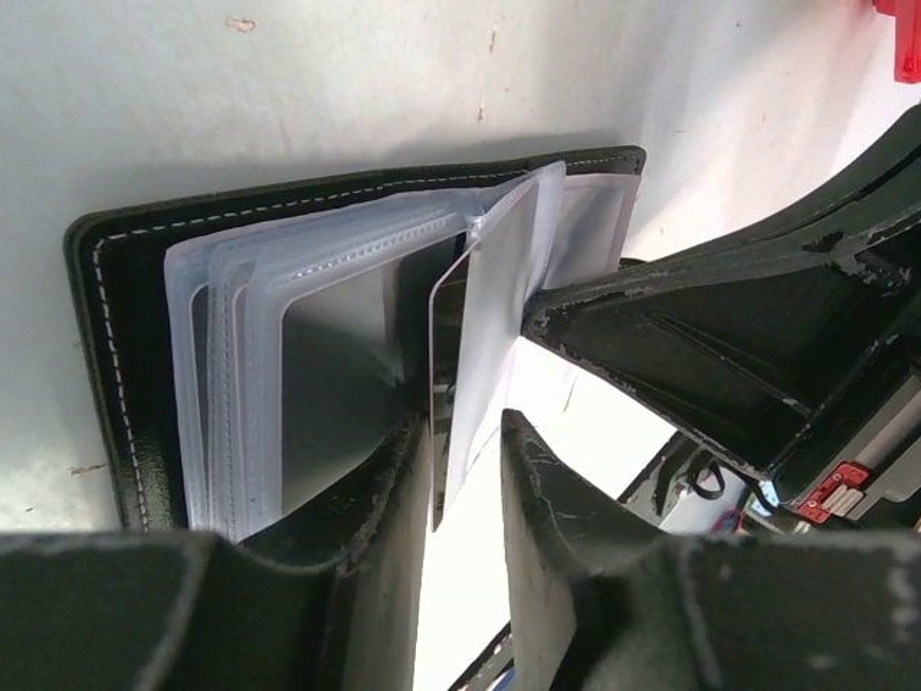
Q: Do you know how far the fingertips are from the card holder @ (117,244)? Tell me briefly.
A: 0.084 m away.
